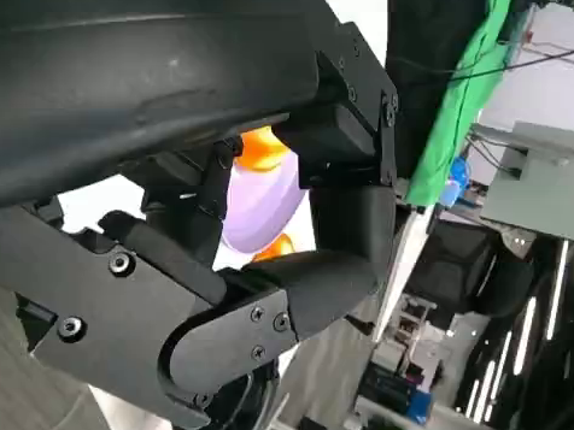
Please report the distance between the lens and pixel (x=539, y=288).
6.063 m
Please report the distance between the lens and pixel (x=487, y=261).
2.137 m
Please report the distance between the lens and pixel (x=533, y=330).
5.944 m
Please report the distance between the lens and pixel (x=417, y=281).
2.290 m
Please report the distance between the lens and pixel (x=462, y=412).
6.108 m
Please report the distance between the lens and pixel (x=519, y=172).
1.495 m
